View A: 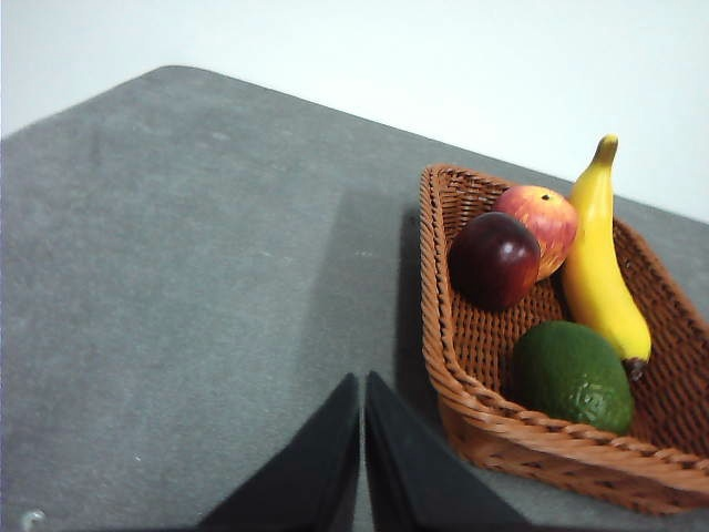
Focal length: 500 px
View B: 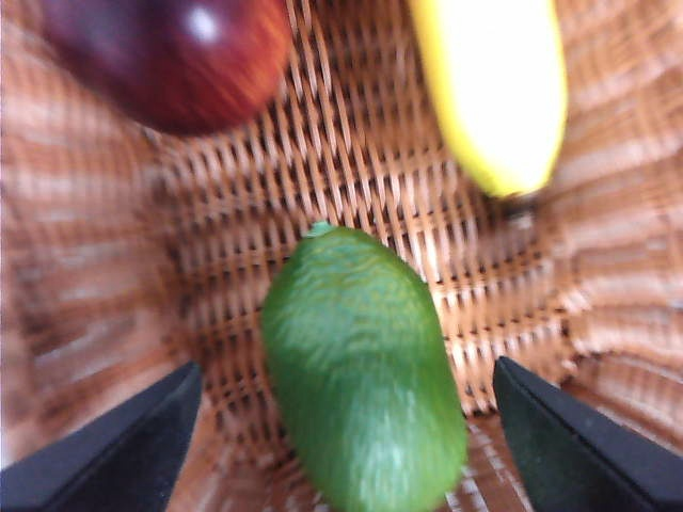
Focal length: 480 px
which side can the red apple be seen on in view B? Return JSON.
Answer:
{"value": "left"}
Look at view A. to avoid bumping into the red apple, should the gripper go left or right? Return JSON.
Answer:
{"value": "left"}
